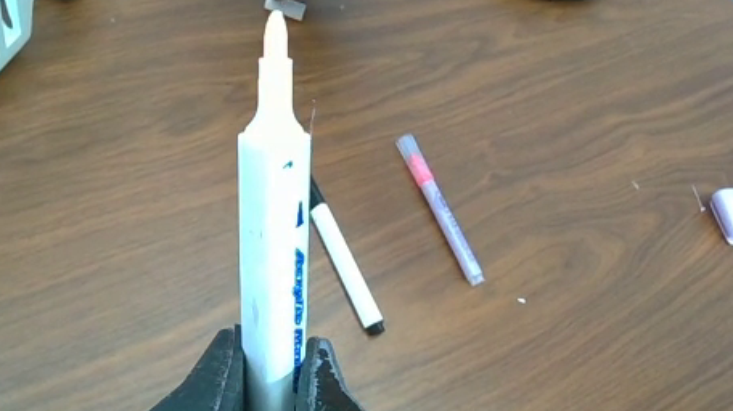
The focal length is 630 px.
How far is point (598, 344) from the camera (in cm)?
44.1
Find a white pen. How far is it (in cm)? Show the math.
Position in the image: (274, 146)
Edge pixels: (240, 274), (307, 274)
Size in pixels = 307 - 240 = 67 px
True size ≈ 1.2 cm
Depth = focal length · true size / size in pixels = 630 · 1.2 / 67 = 11.3 cm
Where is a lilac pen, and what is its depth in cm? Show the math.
Position in the image: (405, 143)
Edge pixels: (402, 136), (479, 283)
Size in pixels = √((479 - 402)² + (283 - 136)²) = 166 px
True size ≈ 12.0 cm
Depth = focal length · true size / size in pixels = 630 · 12.0 / 166 = 45.5 cm
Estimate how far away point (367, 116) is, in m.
0.467
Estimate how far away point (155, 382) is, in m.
0.355
